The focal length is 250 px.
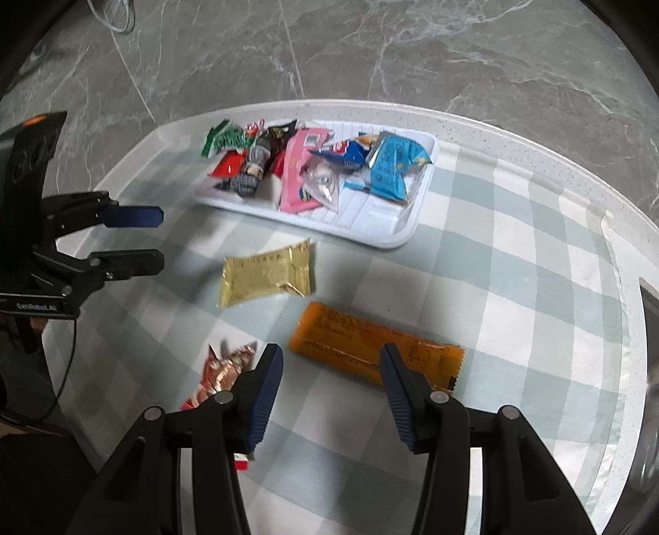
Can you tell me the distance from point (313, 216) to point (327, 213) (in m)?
0.014

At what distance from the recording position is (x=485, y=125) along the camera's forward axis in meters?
0.228

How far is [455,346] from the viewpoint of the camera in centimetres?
16.0

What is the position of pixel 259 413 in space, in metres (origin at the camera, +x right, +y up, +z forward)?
(-0.024, -0.045, 0.076)

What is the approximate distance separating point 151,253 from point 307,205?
0.167 meters

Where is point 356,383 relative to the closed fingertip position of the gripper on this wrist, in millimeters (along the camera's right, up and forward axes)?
(17, -35, 41)

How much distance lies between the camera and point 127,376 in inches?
7.64

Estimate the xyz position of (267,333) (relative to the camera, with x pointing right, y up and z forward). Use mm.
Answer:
(-51, -41, 200)

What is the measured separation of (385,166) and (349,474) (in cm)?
26.2

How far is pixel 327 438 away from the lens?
15.3cm

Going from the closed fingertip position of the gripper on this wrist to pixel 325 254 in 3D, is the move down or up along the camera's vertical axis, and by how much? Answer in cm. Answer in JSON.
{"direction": "up", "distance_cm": 6.3}

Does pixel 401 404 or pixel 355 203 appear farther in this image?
pixel 355 203

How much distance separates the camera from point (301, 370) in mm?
181

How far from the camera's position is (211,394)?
6.01 inches

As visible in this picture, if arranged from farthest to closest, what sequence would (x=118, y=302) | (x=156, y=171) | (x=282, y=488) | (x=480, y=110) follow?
(x=156, y=171), (x=118, y=302), (x=480, y=110), (x=282, y=488)

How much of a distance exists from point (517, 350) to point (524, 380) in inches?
1.03

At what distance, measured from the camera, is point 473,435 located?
0.061 meters

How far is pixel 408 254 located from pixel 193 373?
0.220 meters

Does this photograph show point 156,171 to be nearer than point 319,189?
No

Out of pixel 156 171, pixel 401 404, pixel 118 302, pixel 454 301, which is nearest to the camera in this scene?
pixel 401 404

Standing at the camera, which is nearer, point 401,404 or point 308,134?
point 401,404

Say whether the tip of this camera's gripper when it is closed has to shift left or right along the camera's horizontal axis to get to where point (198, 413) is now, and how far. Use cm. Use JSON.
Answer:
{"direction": "left", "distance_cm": 4.3}

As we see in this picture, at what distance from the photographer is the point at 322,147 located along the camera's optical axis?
233mm

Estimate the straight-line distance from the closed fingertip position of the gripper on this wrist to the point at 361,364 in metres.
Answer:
0.048

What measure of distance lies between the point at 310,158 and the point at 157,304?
0.769 feet

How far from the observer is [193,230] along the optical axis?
0.917 ft

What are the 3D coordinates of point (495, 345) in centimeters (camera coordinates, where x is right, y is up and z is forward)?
(13.1, -4.9, 16.4)
